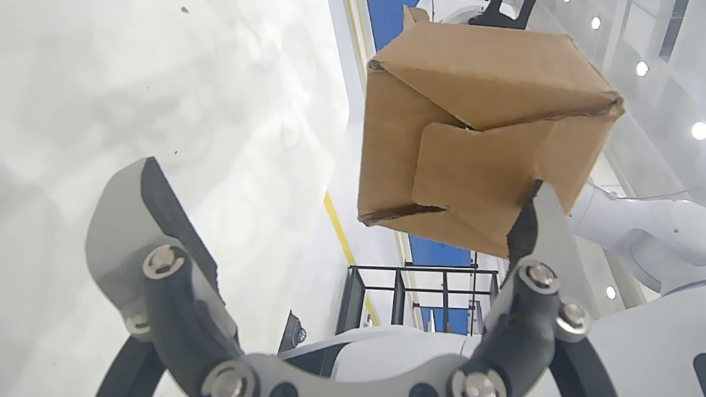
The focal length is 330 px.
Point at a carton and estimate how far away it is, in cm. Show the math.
Location: (481, 140)
Edge pixels: (364, 120), (599, 156)
Apparent size = √((599 − 364)² + (156 − 120)²) = 238 px
Real size ≈ 8.1 cm
Distance from the camera = focal length × real size / apparent size = 330 × 8.1 / 238 = 11.2 cm
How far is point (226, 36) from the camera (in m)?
0.288
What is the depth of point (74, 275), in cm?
15.8
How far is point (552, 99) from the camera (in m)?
0.103
